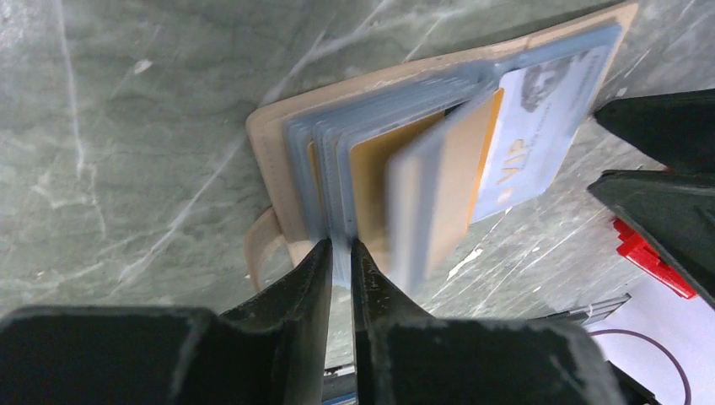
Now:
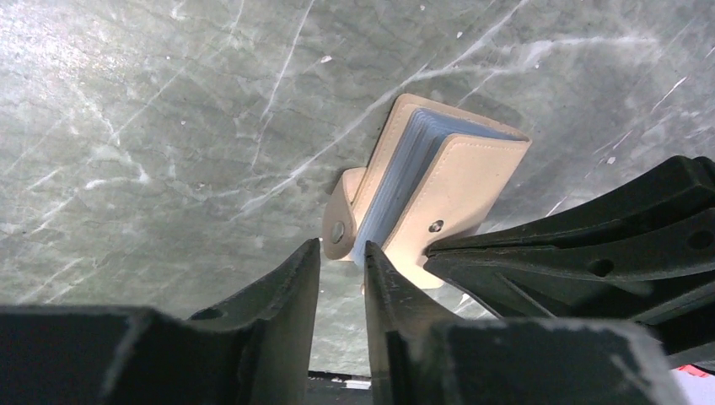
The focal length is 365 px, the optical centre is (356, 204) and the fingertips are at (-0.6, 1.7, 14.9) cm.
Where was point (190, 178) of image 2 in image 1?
[14, 271]
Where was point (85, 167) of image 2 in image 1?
out of view
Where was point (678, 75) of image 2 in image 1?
out of view
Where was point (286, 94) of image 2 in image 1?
[100, 133]
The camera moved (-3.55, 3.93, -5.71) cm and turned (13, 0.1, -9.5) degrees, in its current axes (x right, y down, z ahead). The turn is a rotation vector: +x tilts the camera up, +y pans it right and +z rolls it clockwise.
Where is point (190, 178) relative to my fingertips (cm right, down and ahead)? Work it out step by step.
In image 1: (14, 271)
Lens distortion: small
Without the rotation = (14, 271) rotated by (-13, -0.1, 9.5) degrees = (-19, 299)
Shift in x = -19 - 190 = -209 px
Pixels from centre = -19 - 356 = -375 px
Depth = (focal length * move right - pixels from centre * move ahead) / shift = (365 * (-3.55) - (-375) * (-5.71)) / (-209) = (-1295.75 - 2141.25) / (-209) = -3437 / (-209) = 16.4 cm
Right of the camera = (x - centre x) * depth / focal length = (190 - 356) * 16.4 / 365 = -7.5 cm
Down from the camera = (y - centre y) * depth / focal length = (178 - 204) * 16.4 / 365 = -1.2 cm
Offset = (right, down, depth) - fingertips = (-7.5, -1.2, 16.4) - (-0.6, 1.7, 14.9) = (-6.9, -2.9, 1.5) cm
Between the fingers? no
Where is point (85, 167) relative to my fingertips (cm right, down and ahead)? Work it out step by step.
In image 1: out of view, so can't triangulate
Depth ~ 14.6 cm
Right of the camera ~ -11.0 cm
Down from the camera ~ -1.5 cm
Offset = (right, down, depth) - fingertips = (-11.0, -1.5, 14.6) - (-0.6, 1.7, 14.9) = (-10.4, -3.2, -0.3) cm
Between the fingers? no
